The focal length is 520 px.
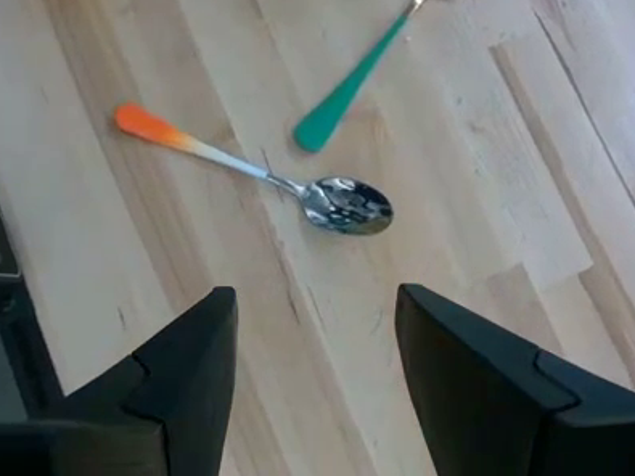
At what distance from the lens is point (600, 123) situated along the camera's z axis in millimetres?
356

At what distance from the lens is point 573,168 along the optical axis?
34.7 centimetres

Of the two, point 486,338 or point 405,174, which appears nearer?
point 486,338

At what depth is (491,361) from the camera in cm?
7.4

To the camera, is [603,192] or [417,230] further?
[603,192]

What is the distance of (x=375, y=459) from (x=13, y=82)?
30.0 cm

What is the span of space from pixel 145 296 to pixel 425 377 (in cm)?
22.6

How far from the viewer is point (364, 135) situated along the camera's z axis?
0.326 metres

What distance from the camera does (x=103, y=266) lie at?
28.6 centimetres

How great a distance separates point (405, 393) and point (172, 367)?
10.09 inches

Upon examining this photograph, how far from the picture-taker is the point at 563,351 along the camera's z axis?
1.074 ft

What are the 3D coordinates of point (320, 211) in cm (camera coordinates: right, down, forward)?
(0.1, -1.5, 30.4)

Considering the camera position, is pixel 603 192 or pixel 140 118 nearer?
pixel 140 118

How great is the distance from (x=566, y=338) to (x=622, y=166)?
0.393 feet

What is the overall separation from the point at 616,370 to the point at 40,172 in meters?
0.360

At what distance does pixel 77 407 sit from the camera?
6.0cm

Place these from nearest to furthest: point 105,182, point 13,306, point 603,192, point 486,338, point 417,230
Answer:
point 486,338 → point 13,306 → point 105,182 → point 417,230 → point 603,192

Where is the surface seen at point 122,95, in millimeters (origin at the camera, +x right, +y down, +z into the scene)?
(-116, -85, 302)

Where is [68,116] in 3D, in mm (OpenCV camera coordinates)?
(-146, -71, 295)

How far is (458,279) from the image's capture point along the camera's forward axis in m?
0.323

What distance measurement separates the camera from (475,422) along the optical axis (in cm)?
7.7

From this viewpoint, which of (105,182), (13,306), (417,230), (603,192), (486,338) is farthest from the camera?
(603,192)

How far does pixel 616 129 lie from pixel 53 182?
355 millimetres
